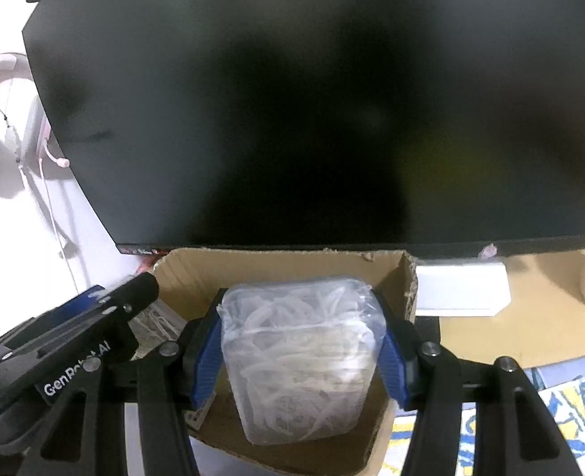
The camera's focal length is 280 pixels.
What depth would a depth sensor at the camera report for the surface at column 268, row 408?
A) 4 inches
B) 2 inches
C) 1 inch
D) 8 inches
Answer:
A
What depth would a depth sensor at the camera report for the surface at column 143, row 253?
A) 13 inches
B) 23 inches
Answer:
A
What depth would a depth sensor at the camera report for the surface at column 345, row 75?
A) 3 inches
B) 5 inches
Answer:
B
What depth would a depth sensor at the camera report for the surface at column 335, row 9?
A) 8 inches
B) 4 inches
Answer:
B
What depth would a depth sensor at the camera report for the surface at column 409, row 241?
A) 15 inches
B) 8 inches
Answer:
B
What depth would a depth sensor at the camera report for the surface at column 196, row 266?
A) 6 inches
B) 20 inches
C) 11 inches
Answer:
C
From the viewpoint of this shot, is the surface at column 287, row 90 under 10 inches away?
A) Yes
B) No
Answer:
A
